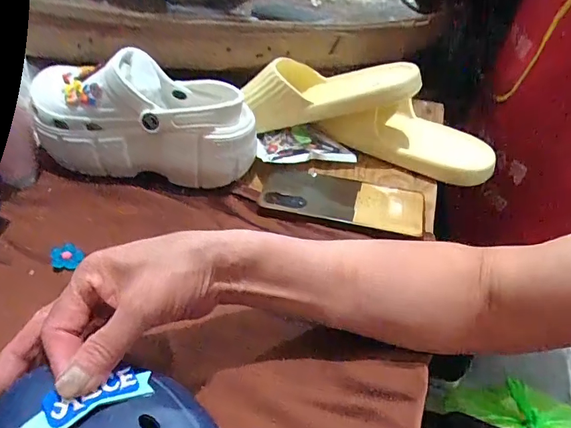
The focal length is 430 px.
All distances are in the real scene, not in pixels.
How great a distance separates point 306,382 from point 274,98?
0.30m

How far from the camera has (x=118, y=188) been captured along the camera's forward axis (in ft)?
1.45

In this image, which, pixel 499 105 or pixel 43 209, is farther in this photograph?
pixel 499 105

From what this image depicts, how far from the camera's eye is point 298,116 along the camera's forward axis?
0.49 meters

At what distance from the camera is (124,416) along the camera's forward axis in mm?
226

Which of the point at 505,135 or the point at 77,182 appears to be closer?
the point at 77,182

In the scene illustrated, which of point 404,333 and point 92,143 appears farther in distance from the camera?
point 92,143

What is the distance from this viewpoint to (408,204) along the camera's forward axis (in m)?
0.43

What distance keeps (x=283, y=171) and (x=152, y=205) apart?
0.461ft

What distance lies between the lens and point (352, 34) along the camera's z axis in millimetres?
533

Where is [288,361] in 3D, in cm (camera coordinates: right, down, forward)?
(0.2, 10.8, 31.2)

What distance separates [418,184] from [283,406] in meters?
0.29

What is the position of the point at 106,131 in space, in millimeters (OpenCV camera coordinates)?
(-177, -82, 424)

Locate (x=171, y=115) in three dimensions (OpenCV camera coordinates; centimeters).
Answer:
(-10.9, -9.4, 40.7)

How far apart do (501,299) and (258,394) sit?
0.580 feet

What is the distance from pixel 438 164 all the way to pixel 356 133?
0.317 feet

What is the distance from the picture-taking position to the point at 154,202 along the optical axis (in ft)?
1.41

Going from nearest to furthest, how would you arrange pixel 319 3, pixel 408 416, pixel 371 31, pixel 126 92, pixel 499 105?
1. pixel 408 416
2. pixel 126 92
3. pixel 371 31
4. pixel 499 105
5. pixel 319 3

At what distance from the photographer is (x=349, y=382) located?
0.994 feet

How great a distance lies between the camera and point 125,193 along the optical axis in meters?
0.43

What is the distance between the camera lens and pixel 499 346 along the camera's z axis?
0.30 meters

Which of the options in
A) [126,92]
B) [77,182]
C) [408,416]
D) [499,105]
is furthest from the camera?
[499,105]

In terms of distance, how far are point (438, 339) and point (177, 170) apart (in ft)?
0.96
